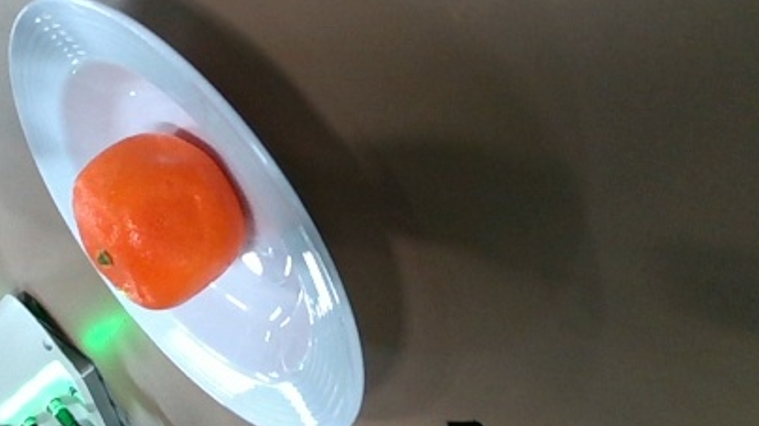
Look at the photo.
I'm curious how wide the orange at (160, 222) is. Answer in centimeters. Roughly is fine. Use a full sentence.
The real-world width of the orange at (160, 222) is close to 7 cm.
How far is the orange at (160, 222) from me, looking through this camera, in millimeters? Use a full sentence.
The range from the camera to the orange at (160, 222) is 276 mm.
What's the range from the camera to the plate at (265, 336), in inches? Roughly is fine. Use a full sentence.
Relative to the camera, the plate at (265, 336) sits at a depth of 13 in.
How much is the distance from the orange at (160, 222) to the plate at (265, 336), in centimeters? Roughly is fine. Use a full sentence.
Between the orange at (160, 222) and the plate at (265, 336), the distance is 8 cm.
